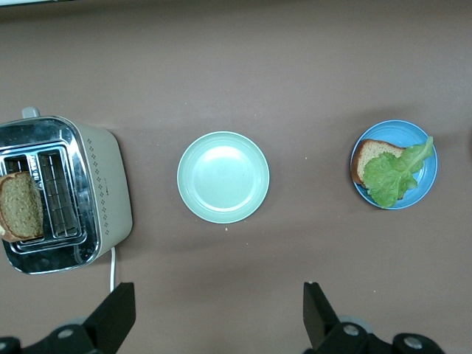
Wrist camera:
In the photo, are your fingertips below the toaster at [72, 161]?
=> yes
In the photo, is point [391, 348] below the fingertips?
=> yes
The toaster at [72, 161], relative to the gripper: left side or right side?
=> left
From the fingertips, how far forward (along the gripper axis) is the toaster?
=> 28.7 centimeters
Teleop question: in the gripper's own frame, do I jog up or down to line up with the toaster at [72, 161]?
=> up
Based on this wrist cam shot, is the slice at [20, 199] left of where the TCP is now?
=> yes
